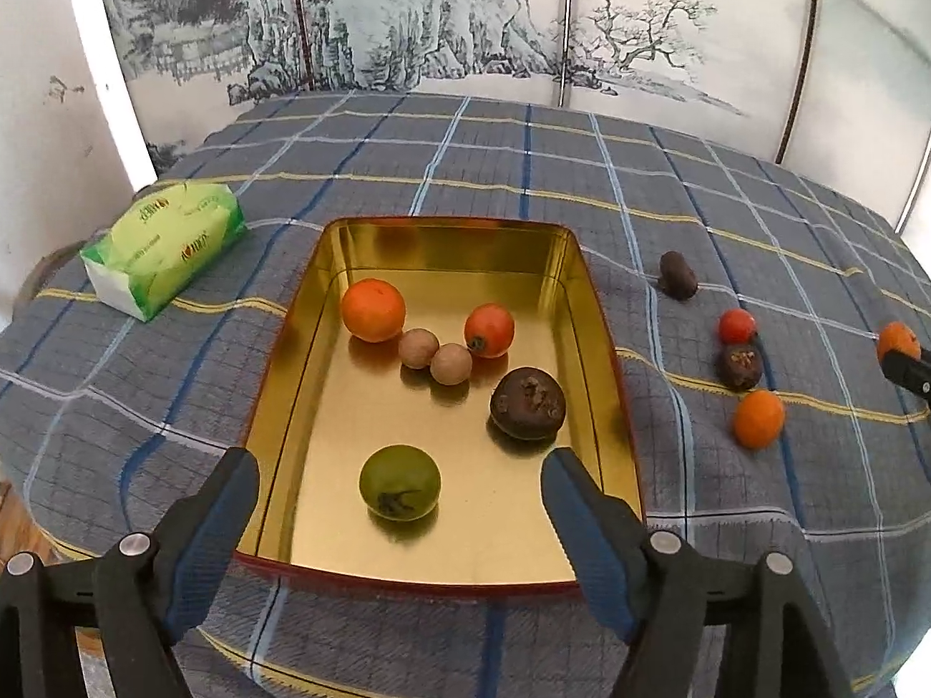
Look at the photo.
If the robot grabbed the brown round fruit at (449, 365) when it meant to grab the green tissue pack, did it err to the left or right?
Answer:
Right
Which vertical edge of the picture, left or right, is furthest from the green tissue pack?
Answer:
Right
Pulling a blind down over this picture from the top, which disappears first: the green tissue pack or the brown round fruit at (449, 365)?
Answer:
The green tissue pack
